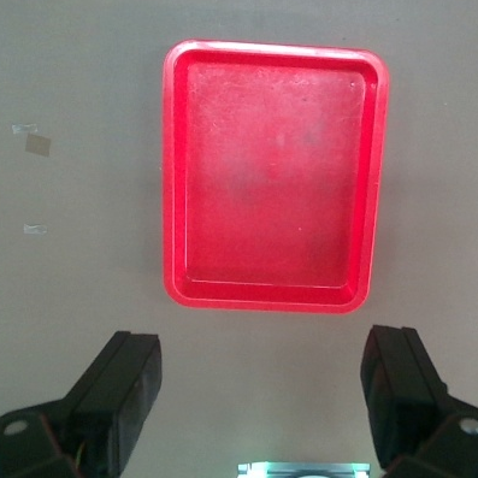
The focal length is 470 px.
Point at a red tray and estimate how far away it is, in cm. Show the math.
Position in the image: (275, 128)
Endpoints: (266, 308), (277, 45)
Size in the image = sqrt((277 - 266)^2 + (308 - 45)^2) = 263 px
Real size ≈ 32.7 cm
Distance from the camera = focal length * real size / size in the image = 470 * 32.7 / 263 = 58.4 cm
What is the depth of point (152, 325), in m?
0.638
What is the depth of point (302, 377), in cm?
65.8
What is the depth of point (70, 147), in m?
0.584
